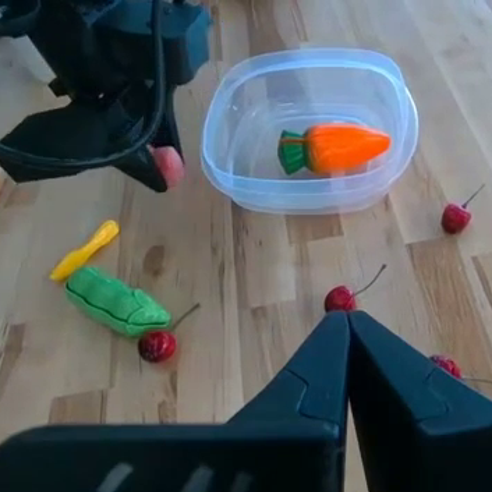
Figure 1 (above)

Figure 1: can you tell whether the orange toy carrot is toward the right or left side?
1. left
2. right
2.

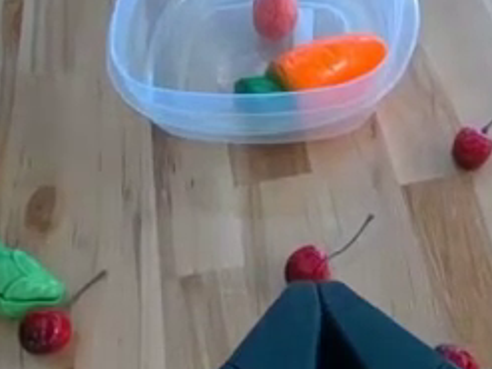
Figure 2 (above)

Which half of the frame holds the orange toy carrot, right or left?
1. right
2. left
1.

